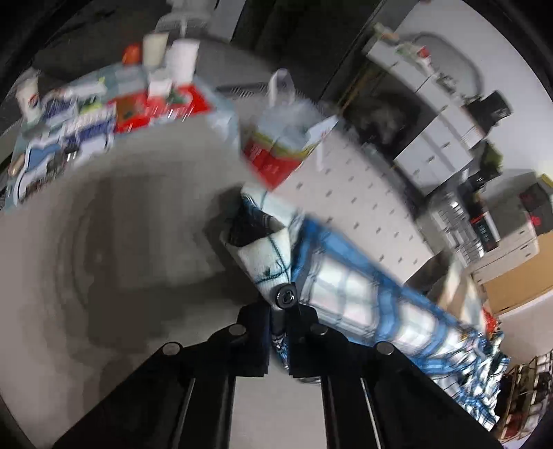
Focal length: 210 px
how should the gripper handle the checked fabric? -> pinch it gently and lift slowly so it doesn't snag
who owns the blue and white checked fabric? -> i can't tell from the photo who it belongs to.
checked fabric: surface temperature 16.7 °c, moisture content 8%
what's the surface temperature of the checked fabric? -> the checked fabric's surface temperature is 16.7 °c.
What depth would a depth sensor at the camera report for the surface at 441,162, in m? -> 0.943 m
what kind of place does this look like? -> it looks like a cluttered indoor room, with a plain greyish surface and lots of assorted items around it.
